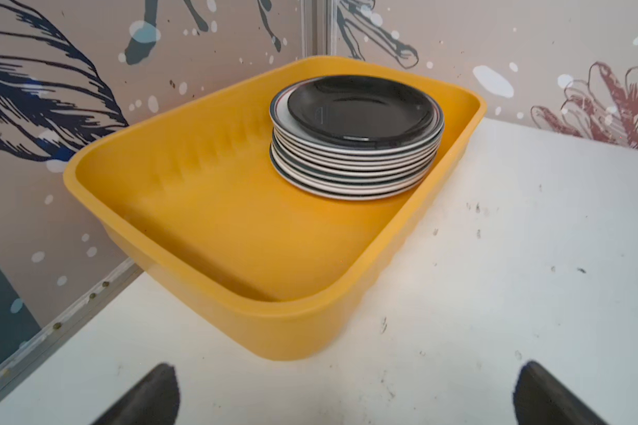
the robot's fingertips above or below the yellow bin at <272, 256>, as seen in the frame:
Below.
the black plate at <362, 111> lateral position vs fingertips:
Right: 2.3 cm.
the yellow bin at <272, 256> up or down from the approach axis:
Down.
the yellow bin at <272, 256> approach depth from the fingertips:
17.0 cm.
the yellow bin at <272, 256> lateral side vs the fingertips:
Left.
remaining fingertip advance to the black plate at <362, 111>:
29.6 cm.
